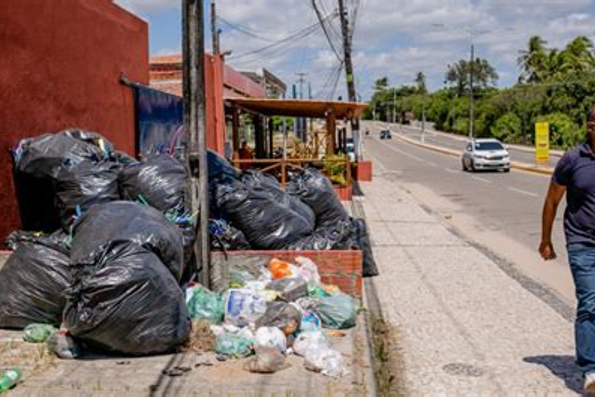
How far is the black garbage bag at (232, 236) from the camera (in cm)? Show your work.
Opposite edges: (210, 241), (247, 241)
True size ≈ 34.0 cm
Size in the image = 247 - 210 = 37 px
Focal length ≈ 800 px
Depth = focal length * true size / size in the image = 800 * 34.0 / 37 = 735.1 cm
